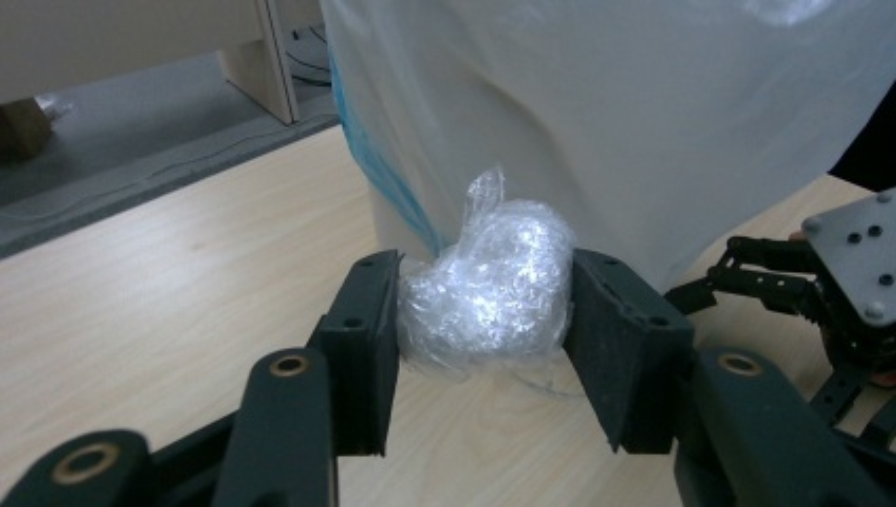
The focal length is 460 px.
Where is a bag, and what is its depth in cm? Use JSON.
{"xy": [637, 108], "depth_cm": 14.3}
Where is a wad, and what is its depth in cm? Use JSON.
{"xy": [487, 286], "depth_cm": 9.7}
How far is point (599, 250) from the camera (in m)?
0.194
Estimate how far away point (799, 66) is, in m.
0.128
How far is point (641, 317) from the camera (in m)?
0.075
